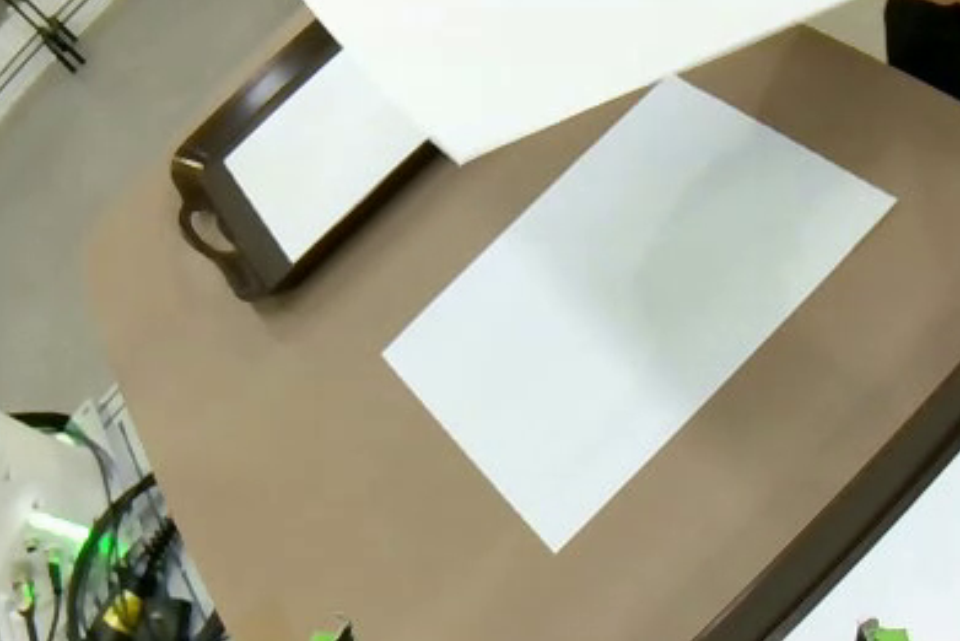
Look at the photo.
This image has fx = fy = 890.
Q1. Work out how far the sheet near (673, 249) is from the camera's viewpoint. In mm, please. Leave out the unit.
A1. 562

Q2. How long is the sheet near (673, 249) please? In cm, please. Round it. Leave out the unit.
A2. 29

